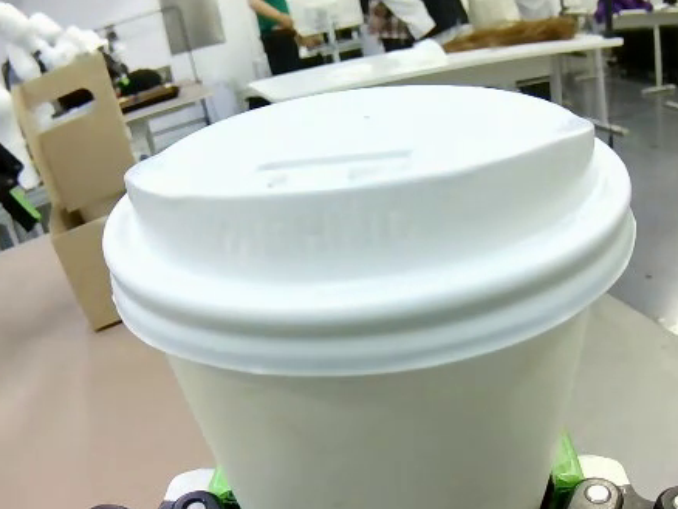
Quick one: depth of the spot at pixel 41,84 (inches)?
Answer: Approx. 18 in
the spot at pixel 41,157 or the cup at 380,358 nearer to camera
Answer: The cup at 380,358
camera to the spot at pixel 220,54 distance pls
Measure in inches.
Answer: Approx. 220 in
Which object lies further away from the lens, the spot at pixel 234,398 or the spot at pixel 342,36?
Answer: The spot at pixel 342,36
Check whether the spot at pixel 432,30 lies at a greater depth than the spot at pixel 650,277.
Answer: Yes
